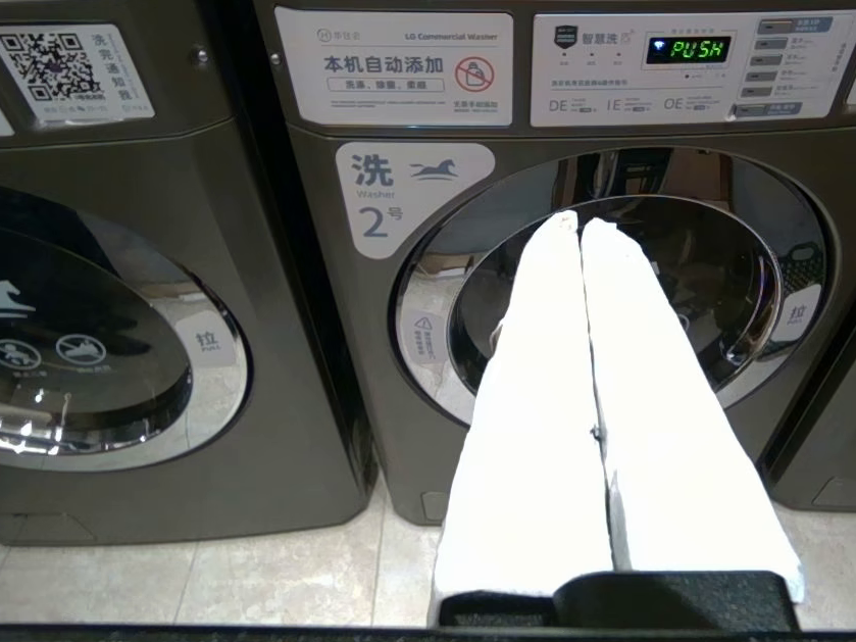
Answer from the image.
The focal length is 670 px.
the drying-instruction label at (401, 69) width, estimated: 10 cm
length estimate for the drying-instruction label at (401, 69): 19 cm
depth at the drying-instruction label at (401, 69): 56 cm
